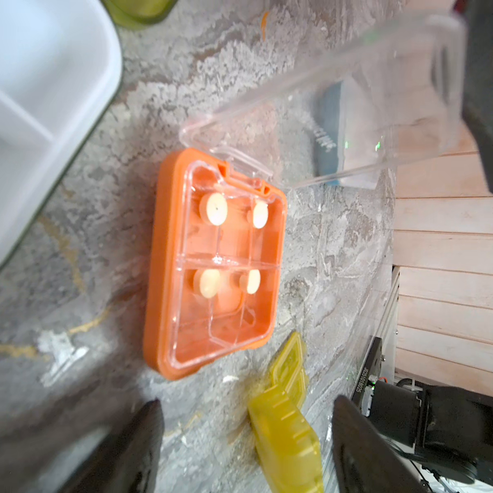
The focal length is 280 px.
### On the wrist camera, does the arm need to shift up or down to be pointed dead at the orange box at (213, 263)?
up

### Measured only along the gripper's pointing direction, how far away from the fingertips is the orange box at (213, 263)?
0.8 inches

### In this picture, the orange box at (213, 263) is left of the gripper or right?
left

